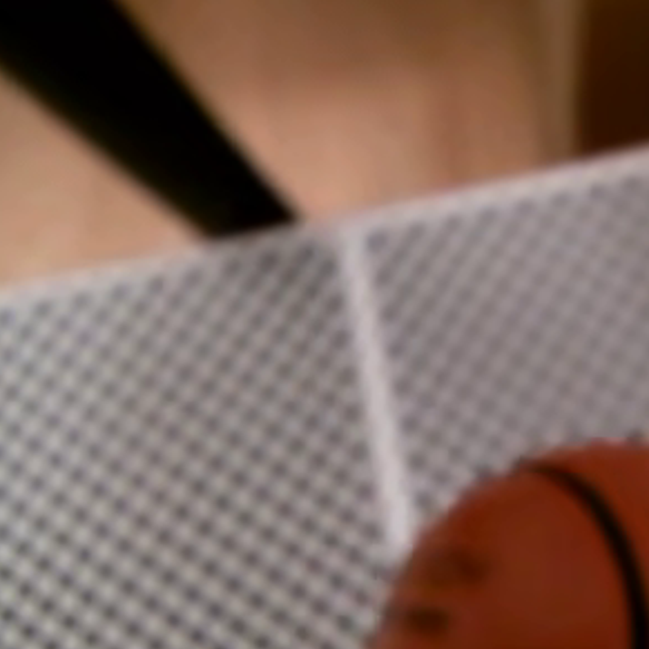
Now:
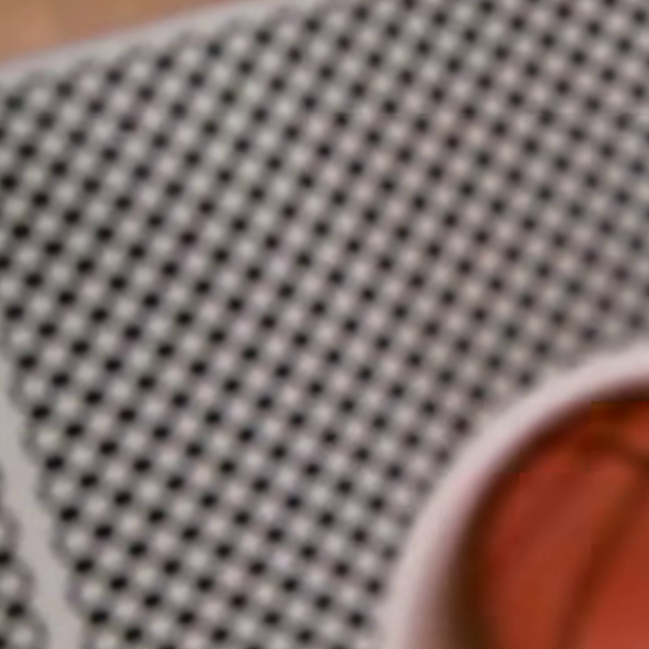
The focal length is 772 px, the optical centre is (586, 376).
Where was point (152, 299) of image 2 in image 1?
[504, 381]
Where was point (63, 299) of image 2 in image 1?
[440, 378]
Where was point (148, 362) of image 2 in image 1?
[498, 428]
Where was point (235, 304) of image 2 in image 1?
[564, 388]
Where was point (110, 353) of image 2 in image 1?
[471, 420]
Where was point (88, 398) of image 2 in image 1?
[453, 452]
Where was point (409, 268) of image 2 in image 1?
out of view
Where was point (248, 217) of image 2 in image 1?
[578, 323]
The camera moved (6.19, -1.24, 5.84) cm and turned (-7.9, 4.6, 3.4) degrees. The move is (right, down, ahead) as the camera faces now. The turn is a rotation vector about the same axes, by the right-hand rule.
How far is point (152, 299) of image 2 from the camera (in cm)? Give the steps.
Match in image 1: (504, 381)
Lens distortion: small
Corrected for the turn = (504, 381) rotated by (7.9, -4.6, -3.4) degrees = (437, 280)
Shift in x = 437 - 152 = 285 px
Pixels from centre = 437 - 586 = -149 px
Depth = (focal length * move right - pixels from centre * move ahead) / shift = (772 * 6.19 - (-149) * 5.84) / 285 = (4778.68 - (-870.16)) / 285 = 5648.84 / 285 = 19.8 cm
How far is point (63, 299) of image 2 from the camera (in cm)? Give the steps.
Match in image 1: (440, 378)
Lens distortion: small
Corrected for the turn = (440, 378) rotated by (7.9, -4.6, -3.4) degrees = (370, 281)
Shift in x = 370 - 63 = 307 px
Pixels from centre = 370 - 586 = -216 px
Depth = (focal length * move right - pixels from centre * move ahead) / shift = (772 * 6.19 - (-216) * 5.84) / 307 = (4778.68 - (-1261.44)) / 307 = 6040.12 / 307 = 19.7 cm
